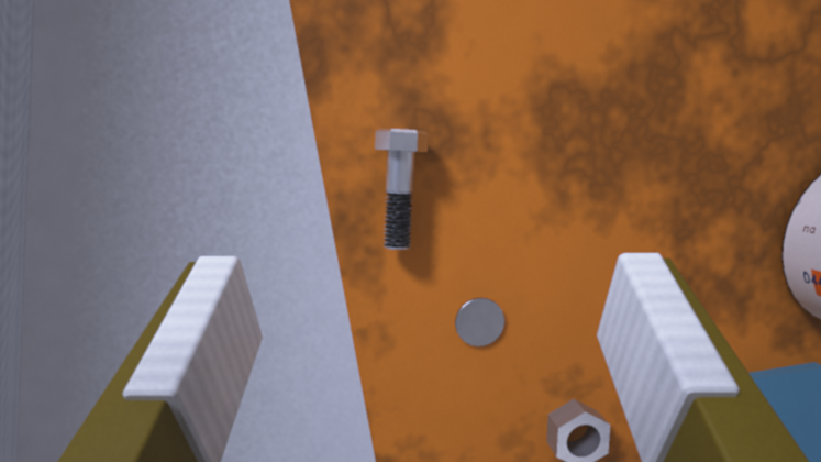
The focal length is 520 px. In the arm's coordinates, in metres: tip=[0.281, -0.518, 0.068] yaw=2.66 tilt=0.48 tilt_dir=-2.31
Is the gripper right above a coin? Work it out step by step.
Coin: at (479, 321)
Going straight down, the gripper lands at: (387, 215)
Offset right in the picture ≈ 0.041 m
Offset up in the picture ≈ -0.051 m
Picture right, in the arm's axes = (cos(yaw), sin(yaw)) = (cos(2.66), sin(2.66)) = (-0.886, 0.463)
Picture up, in the arm's axes = (-sin(yaw), cos(yaw)) = (-0.463, -0.886)
Move = offset right × picture right + offset up × picture up = 0.041 × (-0.886, 0.463) + (-0.051) × (-0.463, -0.886) = (-0.013, 0.064) m
New position = tip + move = (0.281, -0.518) + (-0.013, 0.064) = (0.268, -0.454) m
Distance to move = √((-0.013)² + 0.064²) = 0.065 m
Lined up (within 0.02 m)? 0.065 ≥ 0.02, so no
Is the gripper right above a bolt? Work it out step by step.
Bolt: at (399, 182)
Going straight down, the gripper lands at: (387, 215)
Offset right in the picture ≈ 0.005 m
Offset up in the picture ≈ 0.015 m
Picture right, in the arm's axes = (cos(yaw), sin(yaw)) = (cos(2.66), sin(2.66)) = (-0.886, 0.463)
Picture up, in the arm's axes = (-sin(yaw), cos(yaw)) = (-0.463, -0.886)
Move = offset right × picture right + offset up × picture up = 0.005 × (-0.886, 0.463) + 0.015 × (-0.463, -0.886) = (-0.011, -0.011) m
New position = tip + move = (0.281, -0.518) + (-0.011, -0.011) = (0.270, -0.529) m
Distance to move = √((-0.011)² + (-0.011)²) = 0.016 m
Lined up (within 0.02 m)? 0.016 < 0.02, so yes
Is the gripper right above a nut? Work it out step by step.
Nut: at (587, 442)
Going straight down, the gripper lands at: (387, 215)
Offset right in the picture ≈ 0.096 m
Offset up in the picture ≈ -0.114 m
Picture right, in the arm's axes = (cos(yaw), sin(yaw)) = (cos(2.66), sin(2.66)) = (-0.886, 0.463)
Picture up, in the arm's axes = (-sin(yaw), cos(yaw)) = (-0.463, -0.886)
Move = offset right × picture right + offset up × picture up = 0.096 × (-0.886, 0.463) + (-0.114) × (-0.463, -0.886) = (-0.032, 0.145) m
New position = tip + move = (0.281, -0.518) + (-0.032, 0.145) = (0.249, -0.373) m
Distance to move = √((-0.032)² + 0.145²) = 0.148 m
Lined up (within 0.02 m)? 0.148 ≥ 0.02, so no
